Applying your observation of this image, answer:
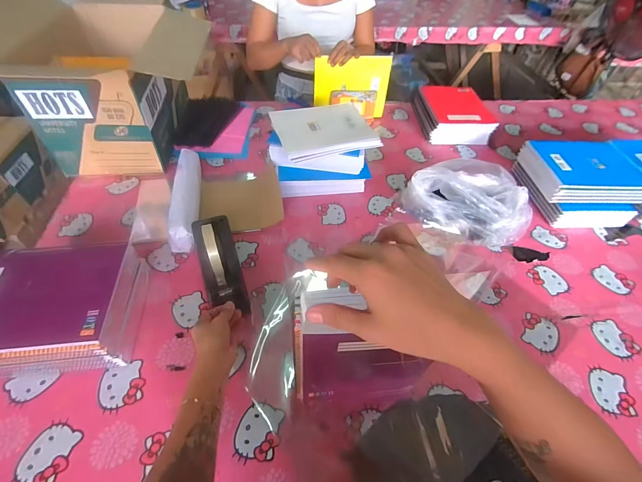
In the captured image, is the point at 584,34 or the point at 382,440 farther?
the point at 584,34

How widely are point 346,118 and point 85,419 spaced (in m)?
0.879

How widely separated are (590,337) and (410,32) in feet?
6.892

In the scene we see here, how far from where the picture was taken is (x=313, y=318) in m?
0.283

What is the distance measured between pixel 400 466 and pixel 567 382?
14.49 inches

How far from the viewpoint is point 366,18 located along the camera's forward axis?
122.7cm

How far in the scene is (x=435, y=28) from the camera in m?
2.066

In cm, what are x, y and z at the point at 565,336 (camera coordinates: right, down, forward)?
(51.3, 20.1, 67.7)

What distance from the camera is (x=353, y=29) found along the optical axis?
47.70 inches

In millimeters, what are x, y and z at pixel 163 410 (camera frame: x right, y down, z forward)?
(-270, 290, 552)

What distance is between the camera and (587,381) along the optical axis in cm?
62.0

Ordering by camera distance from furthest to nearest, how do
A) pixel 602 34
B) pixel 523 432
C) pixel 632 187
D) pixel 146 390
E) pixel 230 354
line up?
pixel 602 34
pixel 632 187
pixel 146 390
pixel 230 354
pixel 523 432

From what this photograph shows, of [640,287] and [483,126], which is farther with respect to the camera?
[483,126]

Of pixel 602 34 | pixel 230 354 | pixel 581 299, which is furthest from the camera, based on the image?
pixel 602 34

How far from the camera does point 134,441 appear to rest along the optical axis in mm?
523

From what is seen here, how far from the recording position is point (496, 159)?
3.627ft

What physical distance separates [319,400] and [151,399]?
29.3cm

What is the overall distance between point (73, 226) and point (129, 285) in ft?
1.093

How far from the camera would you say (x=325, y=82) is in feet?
3.597

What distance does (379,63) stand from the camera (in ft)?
3.550

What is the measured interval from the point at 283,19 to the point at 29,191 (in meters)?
1.925

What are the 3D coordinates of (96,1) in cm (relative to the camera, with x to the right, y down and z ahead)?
(-73.2, -77.8, 105.0)

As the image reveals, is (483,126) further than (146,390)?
Yes
